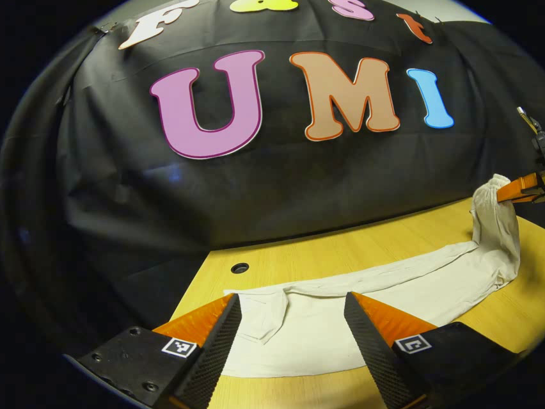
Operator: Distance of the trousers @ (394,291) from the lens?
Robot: 29.5 cm
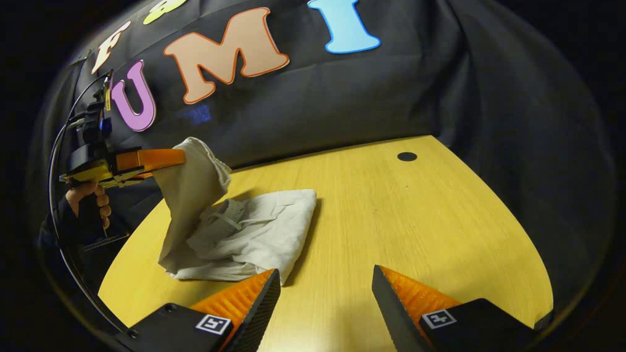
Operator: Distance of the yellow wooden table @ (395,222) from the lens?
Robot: 31.3 cm
